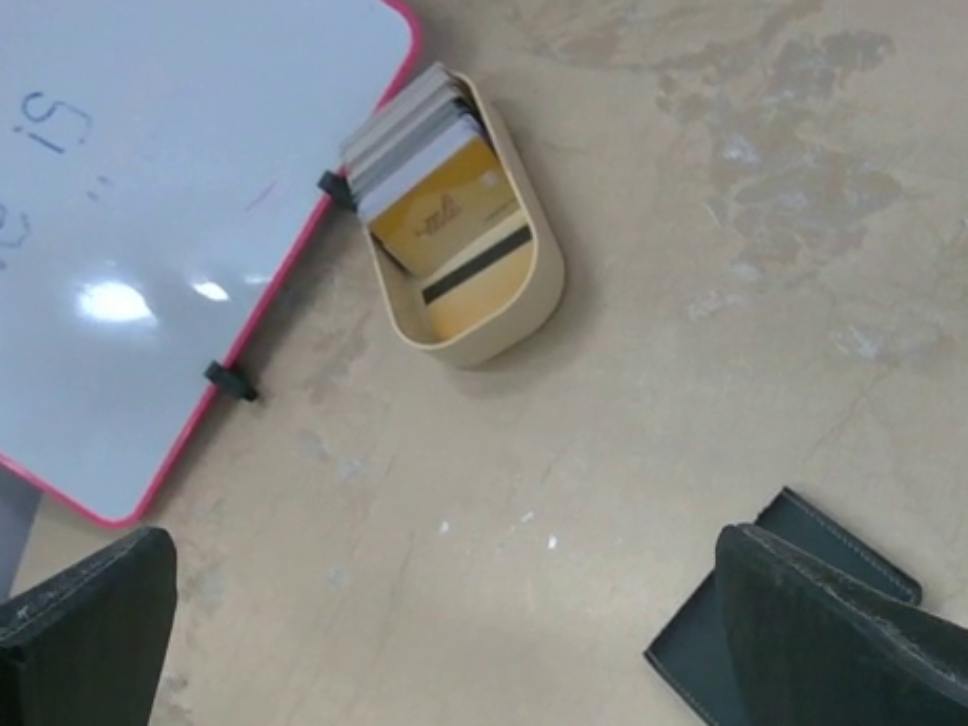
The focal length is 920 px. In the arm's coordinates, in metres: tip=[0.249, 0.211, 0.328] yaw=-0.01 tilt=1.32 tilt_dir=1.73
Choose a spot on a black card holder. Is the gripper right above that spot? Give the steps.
Black card holder: at (687, 655)
Where the gripper would land: (843, 705)
Gap right in the picture ~ -0.065 m
Gap up in the picture ~ 0.026 m
Picture right, in the arm's axes = (cos(yaw), sin(yaw)) = (cos(-0.01), sin(-0.01)) = (1.000, -0.010)
Picture up, in the arm's axes = (-sin(yaw), cos(yaw)) = (0.010, 1.000)
Move = gap right * picture right + gap up * picture up = -0.065 * (1.000, -0.010) + 0.026 * (0.010, 1.000) = (-0.065, 0.027) m
New position = tip + move = (0.249, 0.211) + (-0.065, 0.027) = (0.184, 0.238) m
Length of the move = sqrt((-0.065)**2 + 0.027**2) = 0.070 m
Lined up (within 0.02 m)? 0.070 >= 0.02, so no
